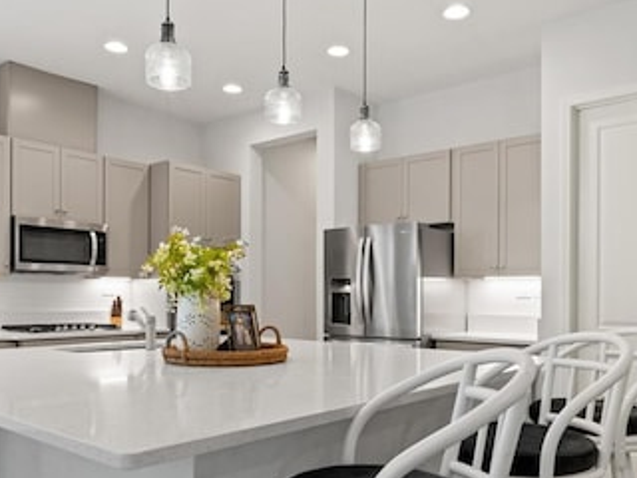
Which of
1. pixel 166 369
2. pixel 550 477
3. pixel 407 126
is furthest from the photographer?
pixel 407 126

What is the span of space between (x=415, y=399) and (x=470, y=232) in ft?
10.4

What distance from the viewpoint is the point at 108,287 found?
5.25 m

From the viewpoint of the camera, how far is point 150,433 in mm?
1041

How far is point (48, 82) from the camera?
4820mm

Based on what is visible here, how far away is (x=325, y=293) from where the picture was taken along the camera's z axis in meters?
4.93

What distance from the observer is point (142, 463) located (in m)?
0.91

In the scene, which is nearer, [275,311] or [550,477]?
[550,477]

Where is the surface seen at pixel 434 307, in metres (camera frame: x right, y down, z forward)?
(0.91, 0.55, 4.68)

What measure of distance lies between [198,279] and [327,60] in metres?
2.82

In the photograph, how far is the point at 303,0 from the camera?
12.2ft

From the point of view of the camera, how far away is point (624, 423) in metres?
1.68

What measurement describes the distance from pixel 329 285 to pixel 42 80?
8.93 ft

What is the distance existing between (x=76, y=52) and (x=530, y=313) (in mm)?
3830

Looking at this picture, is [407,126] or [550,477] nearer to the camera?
[550,477]

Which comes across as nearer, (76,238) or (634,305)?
(634,305)

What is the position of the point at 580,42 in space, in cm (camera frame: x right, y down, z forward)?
(160, -118, 385)

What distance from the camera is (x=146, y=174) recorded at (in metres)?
5.28

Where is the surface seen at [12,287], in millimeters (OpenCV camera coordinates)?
(-2344, 386, 4603)

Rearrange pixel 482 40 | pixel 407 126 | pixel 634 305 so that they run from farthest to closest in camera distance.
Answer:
pixel 407 126 → pixel 482 40 → pixel 634 305

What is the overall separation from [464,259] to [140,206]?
274 cm

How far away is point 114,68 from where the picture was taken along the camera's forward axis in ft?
15.6

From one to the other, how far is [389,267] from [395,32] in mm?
1596
